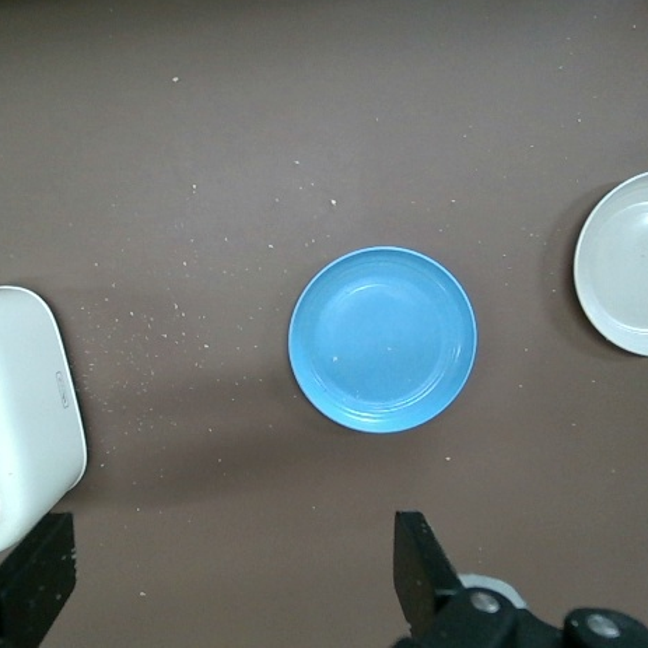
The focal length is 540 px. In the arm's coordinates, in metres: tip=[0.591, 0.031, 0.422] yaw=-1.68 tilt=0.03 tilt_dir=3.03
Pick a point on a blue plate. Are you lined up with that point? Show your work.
Blue plate: pixel (382, 339)
Going straight down, the gripper lands at: (261, 329)
Error right in the picture ≈ 0.130 m
Error up in the picture ≈ -0.011 m
Picture right, in the arm's axes = (cos(yaw), sin(yaw)) = (cos(-1.68), sin(-1.68)) = (-0.109, -0.994)
Picture up, in the arm's axes = (-sin(yaw), cos(yaw)) = (0.994, -0.109)
Move = error right · picture right + error up · picture up = 0.130 · (-0.109, -0.994) + (-0.011) · (0.994, -0.109) = (-0.025, -0.128) m
Target = tip + move = (0.591, 0.031) + (-0.025, -0.128) = (0.566, -0.097) m
Distance to move = √((-0.025)² + (-0.128)²) = 0.130 m
Lined up (within 0.02 m)? 0.130 ≥ 0.02, so no
